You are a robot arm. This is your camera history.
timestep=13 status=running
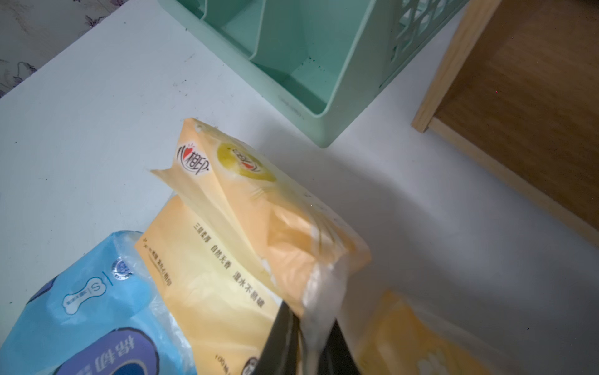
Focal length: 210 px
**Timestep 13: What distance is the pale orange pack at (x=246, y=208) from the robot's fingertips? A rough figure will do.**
5 cm

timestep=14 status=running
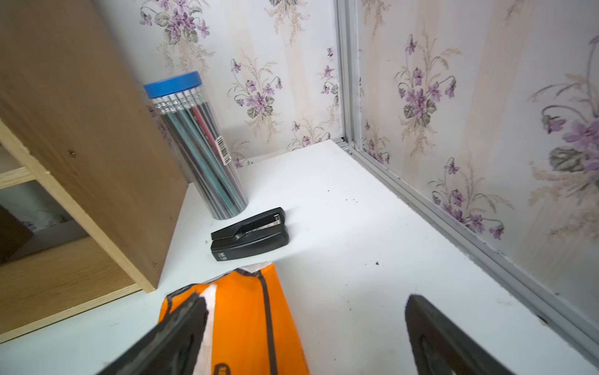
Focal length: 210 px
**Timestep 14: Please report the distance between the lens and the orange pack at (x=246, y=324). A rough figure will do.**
14 cm

